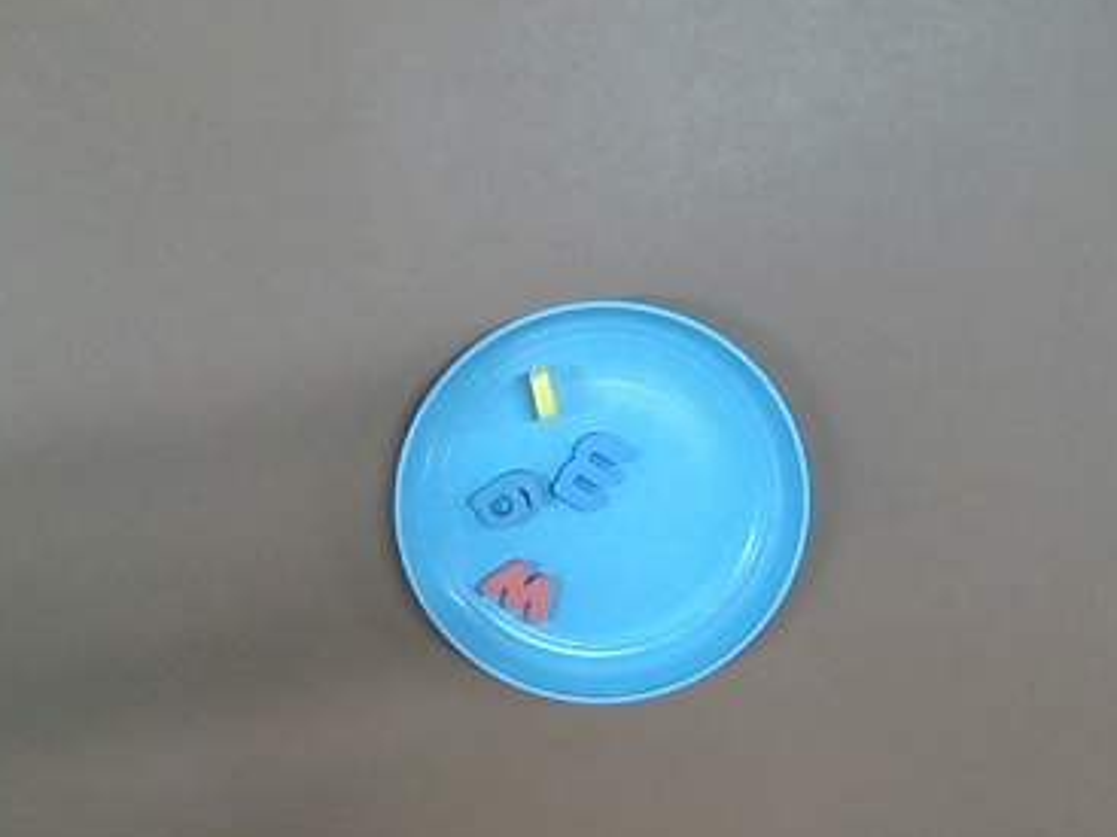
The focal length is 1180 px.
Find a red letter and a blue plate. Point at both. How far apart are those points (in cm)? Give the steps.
Red letter: at (525, 588), depth ~ 58.7 cm
Blue plate: at (601, 488), depth ~ 57.9 cm
Gap in the image plane ~ 6.2 cm
Depth gap = 58.7 - 57.9 = 0.8 cm
Total distance = sqrt(gap in the image plane**2 + depth gap**2) = sqrt(6.2**2 + 0.8**2) = 6.3 cm
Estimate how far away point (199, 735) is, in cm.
60.6
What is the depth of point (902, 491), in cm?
59.0
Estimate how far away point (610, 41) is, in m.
0.531
